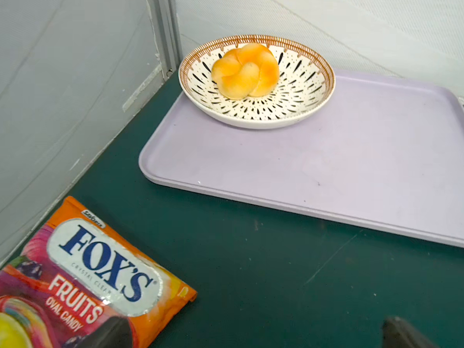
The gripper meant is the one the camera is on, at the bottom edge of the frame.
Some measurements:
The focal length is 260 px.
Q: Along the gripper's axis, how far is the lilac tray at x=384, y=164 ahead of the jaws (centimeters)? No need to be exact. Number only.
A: 21
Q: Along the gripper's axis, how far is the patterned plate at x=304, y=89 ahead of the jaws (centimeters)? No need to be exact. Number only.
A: 32
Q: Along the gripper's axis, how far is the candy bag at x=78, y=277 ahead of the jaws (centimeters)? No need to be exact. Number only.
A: 8
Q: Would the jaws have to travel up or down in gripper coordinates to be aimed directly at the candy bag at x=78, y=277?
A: down
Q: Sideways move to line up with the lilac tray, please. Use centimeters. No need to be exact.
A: 15 right
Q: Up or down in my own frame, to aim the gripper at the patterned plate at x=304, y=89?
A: up
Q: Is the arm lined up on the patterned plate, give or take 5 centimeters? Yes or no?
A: No.
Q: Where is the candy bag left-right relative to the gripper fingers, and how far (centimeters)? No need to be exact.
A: 13 left
